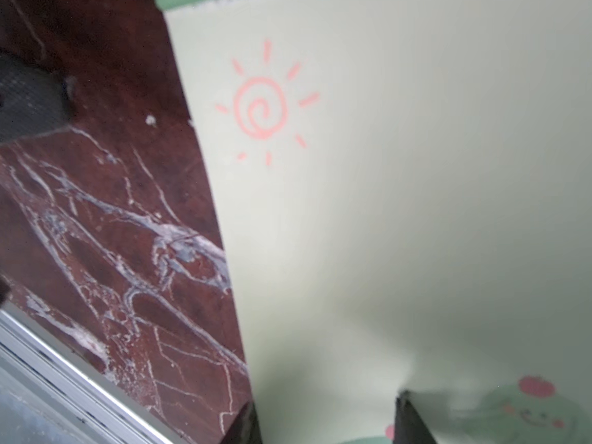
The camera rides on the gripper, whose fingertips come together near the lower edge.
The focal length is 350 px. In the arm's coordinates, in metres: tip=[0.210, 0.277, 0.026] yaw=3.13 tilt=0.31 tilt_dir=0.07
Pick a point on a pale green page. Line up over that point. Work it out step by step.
Pale green page: pixel (471, 97)
Going straight down, the gripper lands at: (330, 408)
Error right in the image ~ 0.022 m
Error up in the image ~ 0.080 m
Image right, in the arm's axes = (cos(yaw), sin(yaw)) = (cos(3.13), sin(3.13)) = (-1.000, 0.012)
Image up, in the arm's axes = (-sin(yaw), cos(yaw)) = (-0.012, -1.000)
Move = error right * image right + error up * image up = 0.022 * (-1.000, 0.012) + 0.080 * (-0.012, -1.000) = (-0.023, -0.080) m
New position = tip + move = (0.210, 0.277) + (-0.023, -0.080) = (0.187, 0.197) m
Length of the move = sqrt((-0.023)**2 + (-0.080)**2) = 0.083 m
Lined up before moving (within 0.02 m)? 0.083 >= 0.02, so no
